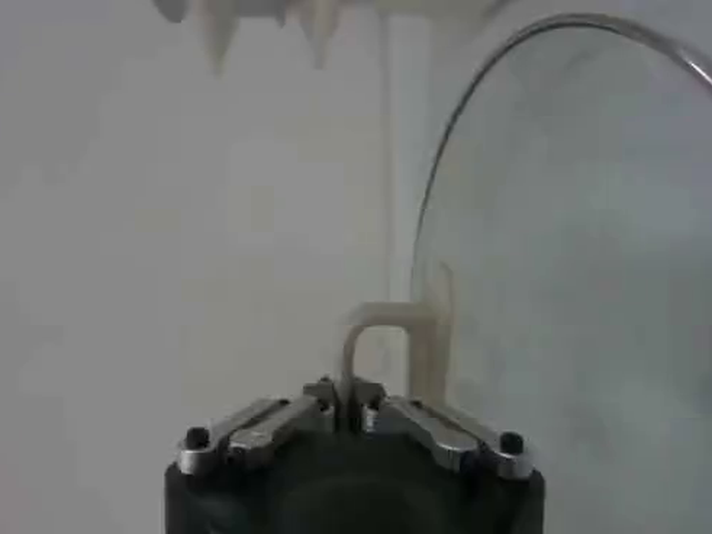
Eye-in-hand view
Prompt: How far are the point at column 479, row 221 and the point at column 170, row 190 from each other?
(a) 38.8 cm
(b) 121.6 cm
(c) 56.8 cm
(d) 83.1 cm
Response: (a) 38.8 cm

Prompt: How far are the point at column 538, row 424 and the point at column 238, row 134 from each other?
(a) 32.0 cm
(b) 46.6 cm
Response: (b) 46.6 cm

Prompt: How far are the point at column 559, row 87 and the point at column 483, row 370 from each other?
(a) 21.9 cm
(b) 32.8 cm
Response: (a) 21.9 cm

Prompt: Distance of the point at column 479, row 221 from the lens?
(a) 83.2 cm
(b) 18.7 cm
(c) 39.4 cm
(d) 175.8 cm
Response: (c) 39.4 cm

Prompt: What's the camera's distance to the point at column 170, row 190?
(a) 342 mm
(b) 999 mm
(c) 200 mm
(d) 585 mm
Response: (d) 585 mm

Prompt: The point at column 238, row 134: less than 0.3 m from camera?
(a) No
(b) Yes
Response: (a) No

